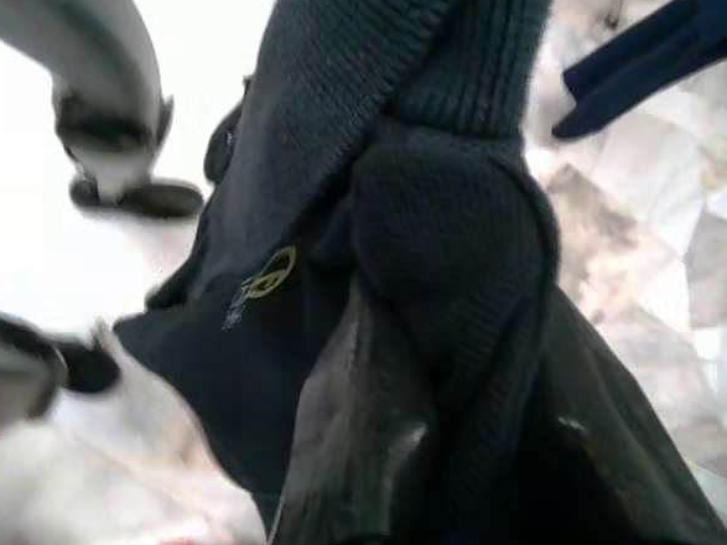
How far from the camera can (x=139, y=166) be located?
41.6 centimetres

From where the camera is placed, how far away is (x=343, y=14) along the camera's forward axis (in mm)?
67

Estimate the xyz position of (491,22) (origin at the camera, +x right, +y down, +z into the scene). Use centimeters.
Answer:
(1.5, -3.0, 6.0)

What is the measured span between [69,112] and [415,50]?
347 millimetres

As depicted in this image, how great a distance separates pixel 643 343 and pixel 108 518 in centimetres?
99.7

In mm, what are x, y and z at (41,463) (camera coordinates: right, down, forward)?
(-446, 265, 696)

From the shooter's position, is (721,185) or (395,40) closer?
(395,40)

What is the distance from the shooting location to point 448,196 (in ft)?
0.19

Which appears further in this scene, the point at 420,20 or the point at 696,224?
the point at 696,224

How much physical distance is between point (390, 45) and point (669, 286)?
3.928 feet

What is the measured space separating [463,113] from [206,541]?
832 mm

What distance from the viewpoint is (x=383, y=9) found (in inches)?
2.51

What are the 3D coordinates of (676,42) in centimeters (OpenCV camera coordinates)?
(50.6, -37.1, 80.6)

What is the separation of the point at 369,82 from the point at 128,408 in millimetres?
787

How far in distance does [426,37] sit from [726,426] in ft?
4.09

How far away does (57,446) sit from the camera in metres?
0.71

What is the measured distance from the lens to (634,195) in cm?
110.8

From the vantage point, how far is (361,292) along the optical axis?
70mm

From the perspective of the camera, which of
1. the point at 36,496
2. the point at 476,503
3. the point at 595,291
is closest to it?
the point at 476,503

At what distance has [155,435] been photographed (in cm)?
74.3

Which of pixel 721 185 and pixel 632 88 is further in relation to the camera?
pixel 721 185

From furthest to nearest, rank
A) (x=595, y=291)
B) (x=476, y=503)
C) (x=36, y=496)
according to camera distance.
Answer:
(x=595, y=291) > (x=36, y=496) > (x=476, y=503)

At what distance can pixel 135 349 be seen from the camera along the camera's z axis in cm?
21.4
